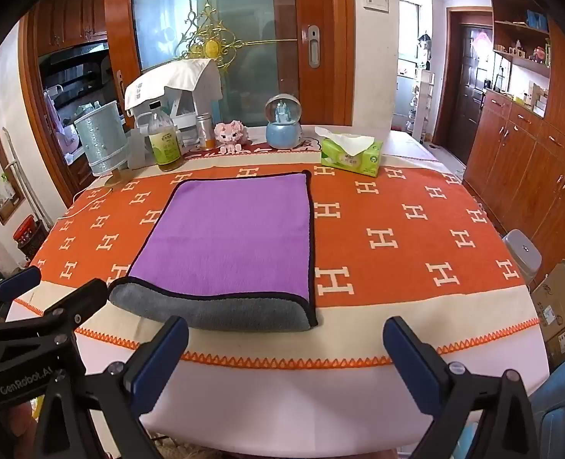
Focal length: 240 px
[request] need distance the surface at (156, 96) to the surface at (255, 413)
Round it.
[reply] My estimate is 31 inches.
[request] Could you estimate how far the surface at (290, 359) is from the camera? Round it.
[reply] I'd estimate 9 inches.
[request] In this picture, how far from the camera is the surface at (255, 413)? Round it.
[reply] 7 inches from the camera.
[request] The surface at (270, 147) or the surface at (151, 278): which one is farther away from the camera?
[reply] The surface at (270, 147) sits farther back.
[request] How far is the surface at (151, 278) to the surface at (290, 359)? Round it.
[reply] Close to 9 inches.
[request] The surface at (112, 124) vs the surface at (219, 357): is the first one nearer the camera?
[reply] no
[request] Along the viewing direction, how far away is the surface at (156, 96)? Round it.
[reply] 22 inches from the camera.
